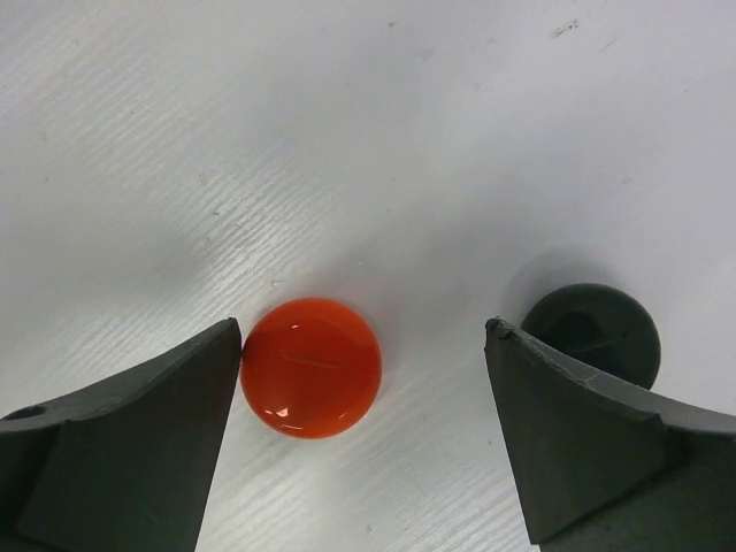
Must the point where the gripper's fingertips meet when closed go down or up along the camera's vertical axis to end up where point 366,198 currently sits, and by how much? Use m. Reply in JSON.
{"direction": "up", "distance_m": 0.046}

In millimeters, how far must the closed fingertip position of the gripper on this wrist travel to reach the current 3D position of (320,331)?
14

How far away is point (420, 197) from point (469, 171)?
0.020 metres

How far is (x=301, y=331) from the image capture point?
5.89 inches

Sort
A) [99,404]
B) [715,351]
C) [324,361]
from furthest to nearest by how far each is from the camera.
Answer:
1. [715,351]
2. [324,361]
3. [99,404]

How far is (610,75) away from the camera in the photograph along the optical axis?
163 mm

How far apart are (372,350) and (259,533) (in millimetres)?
87

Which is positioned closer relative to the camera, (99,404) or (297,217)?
(99,404)

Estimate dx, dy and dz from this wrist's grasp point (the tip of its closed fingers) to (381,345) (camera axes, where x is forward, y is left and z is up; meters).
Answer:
(0.018, -0.007, -0.009)

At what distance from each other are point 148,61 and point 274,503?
0.169m

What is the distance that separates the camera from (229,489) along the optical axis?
170 mm

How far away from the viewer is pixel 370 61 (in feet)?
0.526

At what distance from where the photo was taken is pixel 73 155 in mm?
160

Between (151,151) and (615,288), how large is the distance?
179 mm

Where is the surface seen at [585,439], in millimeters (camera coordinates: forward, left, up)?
(83, -41, -30)

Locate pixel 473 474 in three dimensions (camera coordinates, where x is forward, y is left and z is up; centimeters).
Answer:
(17.2, -4.1, -7.6)

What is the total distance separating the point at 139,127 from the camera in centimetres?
16.0

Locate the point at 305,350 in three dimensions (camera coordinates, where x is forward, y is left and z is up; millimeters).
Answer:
(149, 21, -24)

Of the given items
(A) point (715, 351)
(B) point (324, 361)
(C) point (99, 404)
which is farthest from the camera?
(A) point (715, 351)

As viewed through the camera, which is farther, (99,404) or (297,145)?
(297,145)

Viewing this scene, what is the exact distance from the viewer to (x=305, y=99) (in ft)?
0.527

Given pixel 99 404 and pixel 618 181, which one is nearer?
pixel 99 404

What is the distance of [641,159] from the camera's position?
6.51 inches

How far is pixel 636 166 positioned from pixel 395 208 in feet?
0.300

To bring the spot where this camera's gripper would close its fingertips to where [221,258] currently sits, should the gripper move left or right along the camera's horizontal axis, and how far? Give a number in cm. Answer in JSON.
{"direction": "left", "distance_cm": 5.2}

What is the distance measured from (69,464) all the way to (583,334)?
0.146 m

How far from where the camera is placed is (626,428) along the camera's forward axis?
0.230 ft
